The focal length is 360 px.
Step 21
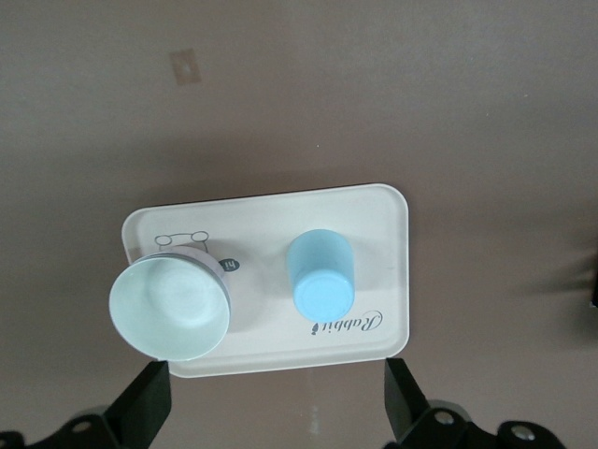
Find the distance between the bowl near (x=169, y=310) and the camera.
about 40.8 centimetres
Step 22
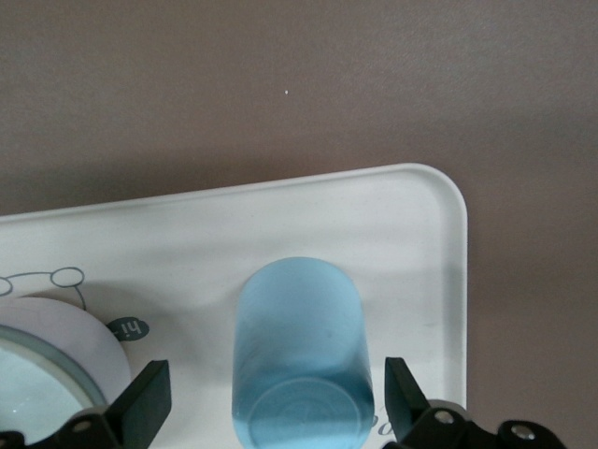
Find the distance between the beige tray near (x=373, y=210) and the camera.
about 20.1 centimetres
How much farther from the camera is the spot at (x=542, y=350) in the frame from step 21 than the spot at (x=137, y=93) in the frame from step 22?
27.4 centimetres
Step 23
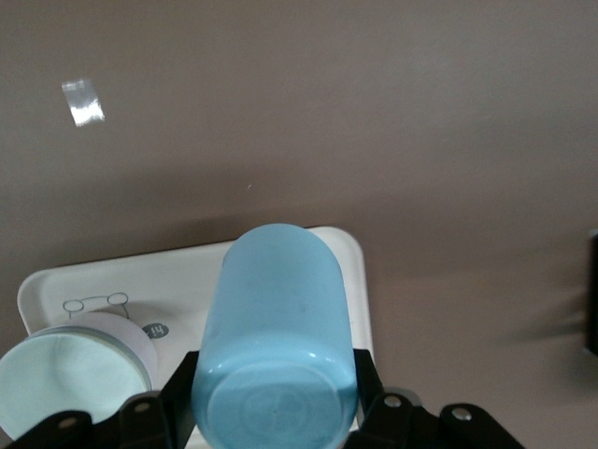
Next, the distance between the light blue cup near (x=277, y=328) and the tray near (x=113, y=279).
about 25.9 centimetres
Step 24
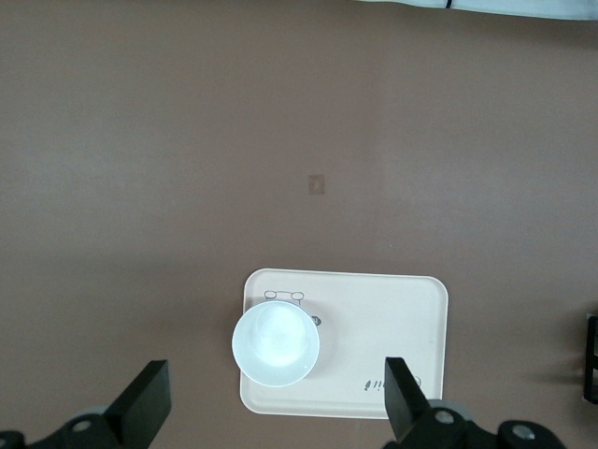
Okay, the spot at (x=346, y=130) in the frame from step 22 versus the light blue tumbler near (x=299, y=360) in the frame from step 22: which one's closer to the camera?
the light blue tumbler near (x=299, y=360) in the frame from step 22
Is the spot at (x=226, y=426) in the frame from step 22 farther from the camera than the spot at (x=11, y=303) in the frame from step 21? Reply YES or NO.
NO
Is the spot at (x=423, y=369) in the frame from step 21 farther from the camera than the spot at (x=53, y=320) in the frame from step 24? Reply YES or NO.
NO
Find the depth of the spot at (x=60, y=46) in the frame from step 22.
about 17.3 centimetres
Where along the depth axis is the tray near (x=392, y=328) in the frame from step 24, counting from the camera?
about 54.9 centimetres
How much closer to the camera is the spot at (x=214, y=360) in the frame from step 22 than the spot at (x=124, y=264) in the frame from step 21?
18.4 centimetres
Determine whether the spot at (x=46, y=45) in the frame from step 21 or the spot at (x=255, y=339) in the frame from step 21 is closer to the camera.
the spot at (x=46, y=45) in the frame from step 21
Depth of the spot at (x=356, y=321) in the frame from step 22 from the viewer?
about 17.9 centimetres
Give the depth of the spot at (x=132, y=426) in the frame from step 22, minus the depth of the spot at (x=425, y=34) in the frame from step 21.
-21.5 centimetres
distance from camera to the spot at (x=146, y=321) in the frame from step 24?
about 54.9 centimetres
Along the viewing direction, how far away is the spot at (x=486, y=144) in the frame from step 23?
about 31.2 centimetres
